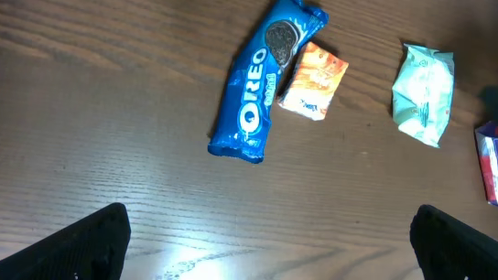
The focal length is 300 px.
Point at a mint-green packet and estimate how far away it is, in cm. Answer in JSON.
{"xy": [424, 83], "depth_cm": 36.0}
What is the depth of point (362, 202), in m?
0.384
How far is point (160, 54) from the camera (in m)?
0.302
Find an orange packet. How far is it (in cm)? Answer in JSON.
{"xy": [319, 69], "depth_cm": 31.5}
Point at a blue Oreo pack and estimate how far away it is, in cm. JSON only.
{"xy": [294, 22], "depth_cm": 30.5}
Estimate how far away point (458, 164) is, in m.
0.424
